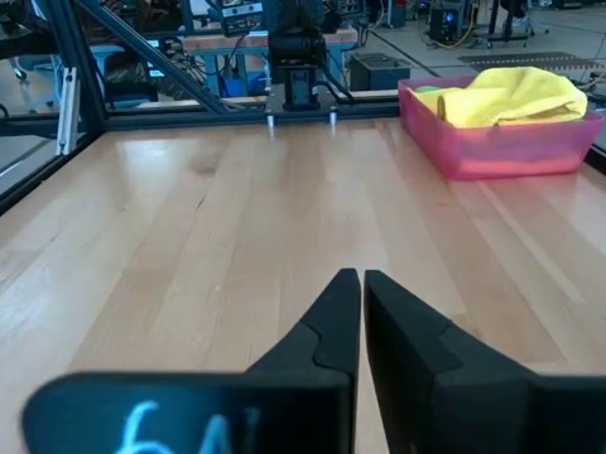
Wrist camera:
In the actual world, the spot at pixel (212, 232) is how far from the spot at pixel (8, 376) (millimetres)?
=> approx. 194 millimetres
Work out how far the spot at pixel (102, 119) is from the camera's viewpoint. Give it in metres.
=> approx. 0.703 metres
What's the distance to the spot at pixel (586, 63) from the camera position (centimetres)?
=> approx. 334.1 centimetres
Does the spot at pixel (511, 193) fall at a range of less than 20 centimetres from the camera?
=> no
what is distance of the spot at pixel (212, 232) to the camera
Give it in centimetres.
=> approx. 40.4 centimetres
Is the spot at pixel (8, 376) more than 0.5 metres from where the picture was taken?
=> no
